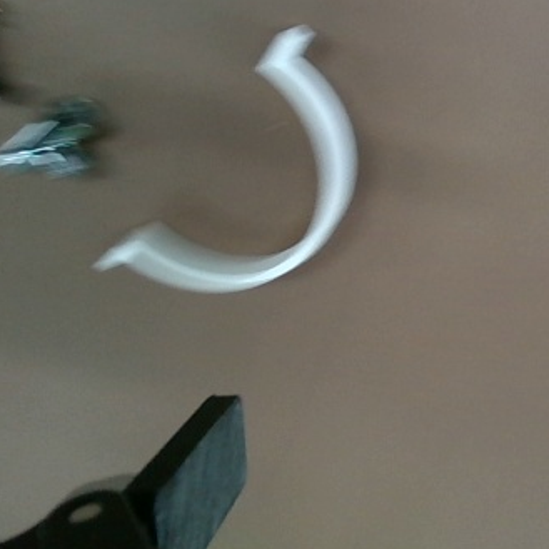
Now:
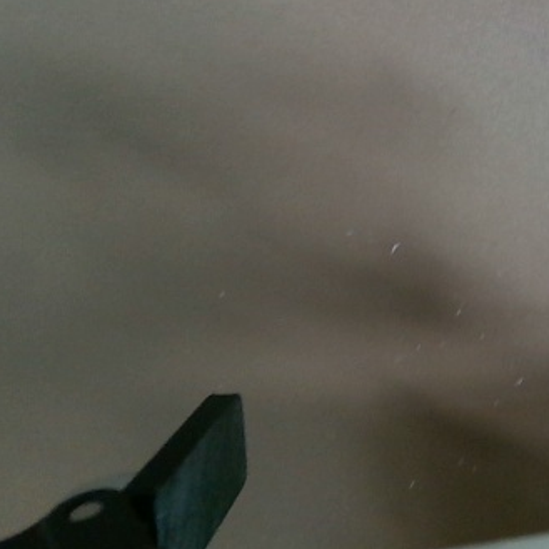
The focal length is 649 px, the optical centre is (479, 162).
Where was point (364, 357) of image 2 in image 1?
out of view
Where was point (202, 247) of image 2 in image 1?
out of view
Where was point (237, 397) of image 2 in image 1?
on the gripper
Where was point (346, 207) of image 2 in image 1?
out of view
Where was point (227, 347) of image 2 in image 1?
out of view
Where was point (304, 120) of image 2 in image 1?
out of view
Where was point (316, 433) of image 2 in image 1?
out of view
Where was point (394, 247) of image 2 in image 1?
out of view
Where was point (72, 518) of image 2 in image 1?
on the gripper
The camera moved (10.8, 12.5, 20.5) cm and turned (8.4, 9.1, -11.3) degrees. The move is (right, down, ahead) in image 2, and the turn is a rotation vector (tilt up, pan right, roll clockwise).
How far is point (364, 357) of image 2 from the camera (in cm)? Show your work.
In image 1: out of view, so can't triangulate
Depth ~ 21.8 cm
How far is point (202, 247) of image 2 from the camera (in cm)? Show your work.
In image 1: out of view, so can't triangulate
Depth ~ 20.9 cm
